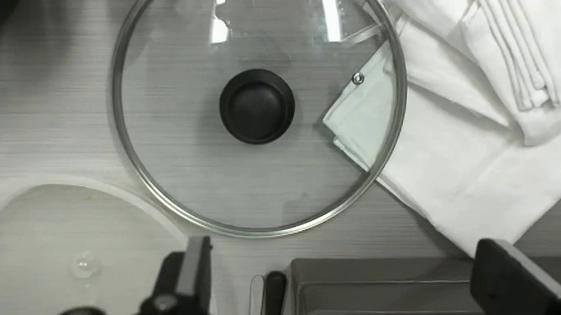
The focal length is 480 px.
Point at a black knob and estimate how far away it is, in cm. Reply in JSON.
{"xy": [257, 107], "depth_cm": 36.7}
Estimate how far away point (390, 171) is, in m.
0.433
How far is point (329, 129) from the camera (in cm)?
41.4
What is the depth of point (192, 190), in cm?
44.4
